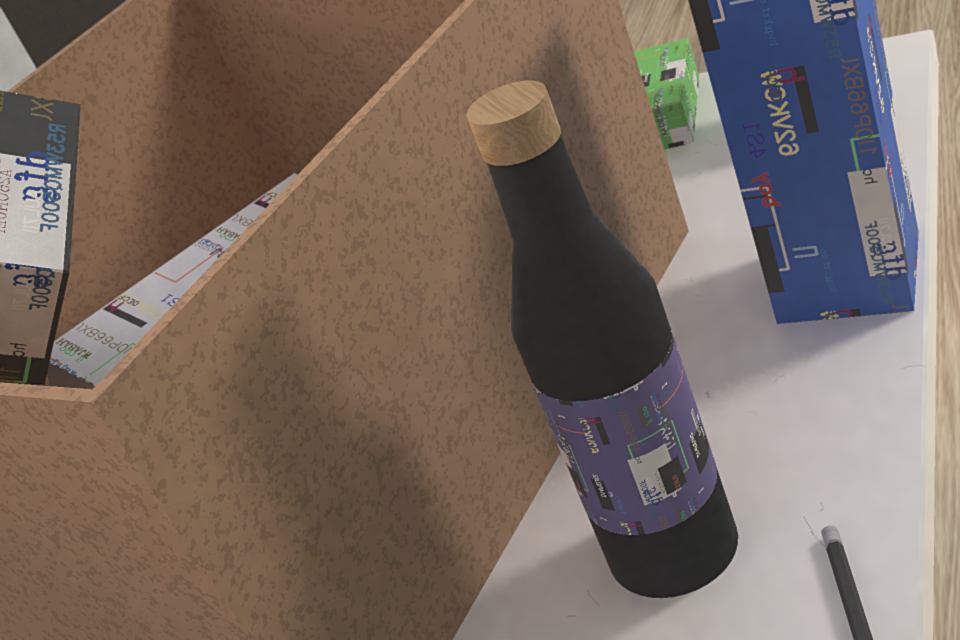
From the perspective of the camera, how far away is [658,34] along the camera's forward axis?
2.627m

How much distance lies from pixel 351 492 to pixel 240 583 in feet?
0.223

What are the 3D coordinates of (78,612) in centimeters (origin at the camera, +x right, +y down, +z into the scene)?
(-16.6, 12.1, 53.4)

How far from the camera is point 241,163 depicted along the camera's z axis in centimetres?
87.8

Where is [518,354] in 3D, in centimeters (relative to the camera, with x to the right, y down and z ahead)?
(1.9, 1.7, 62.4)

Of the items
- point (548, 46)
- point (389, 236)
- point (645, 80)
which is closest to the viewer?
point (389, 236)

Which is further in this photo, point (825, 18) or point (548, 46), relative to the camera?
point (548, 46)

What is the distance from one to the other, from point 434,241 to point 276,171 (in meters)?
0.371

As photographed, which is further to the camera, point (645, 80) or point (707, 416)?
point (645, 80)

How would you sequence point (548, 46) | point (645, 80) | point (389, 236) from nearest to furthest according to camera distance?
point (389, 236), point (548, 46), point (645, 80)

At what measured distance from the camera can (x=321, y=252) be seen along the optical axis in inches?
19.75

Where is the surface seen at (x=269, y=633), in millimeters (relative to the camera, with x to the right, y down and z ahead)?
(-79, 117, 481)

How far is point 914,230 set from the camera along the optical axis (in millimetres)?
686

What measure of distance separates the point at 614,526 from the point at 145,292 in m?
0.323

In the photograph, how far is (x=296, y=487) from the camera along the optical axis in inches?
19.38

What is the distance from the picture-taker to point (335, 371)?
510 millimetres

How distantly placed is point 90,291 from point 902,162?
47.0cm

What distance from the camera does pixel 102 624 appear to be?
530 mm

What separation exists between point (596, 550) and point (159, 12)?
45.2 cm

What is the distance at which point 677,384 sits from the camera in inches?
20.14

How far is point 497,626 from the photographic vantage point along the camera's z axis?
1.900ft

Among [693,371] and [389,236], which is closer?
[389,236]

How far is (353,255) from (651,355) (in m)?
0.125
